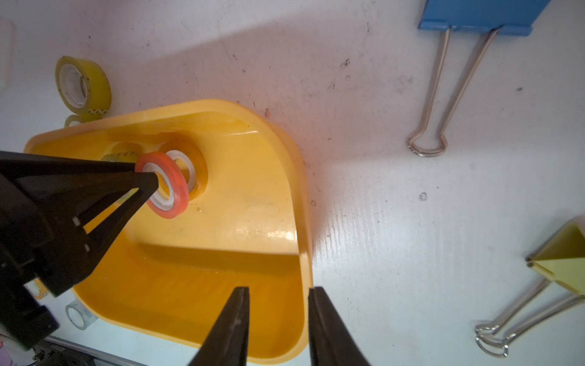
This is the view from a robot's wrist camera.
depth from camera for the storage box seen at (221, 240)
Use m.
From where the picture was taken, the storage box seen at (221, 240) is about 0.210 meters away.

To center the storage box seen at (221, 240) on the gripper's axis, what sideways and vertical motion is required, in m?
The alignment correction needed for the storage box seen at (221, 240) in gripper coordinates is 0.066 meters left and 0.055 meters down.

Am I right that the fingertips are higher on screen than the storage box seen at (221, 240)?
No.

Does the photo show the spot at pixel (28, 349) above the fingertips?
No.

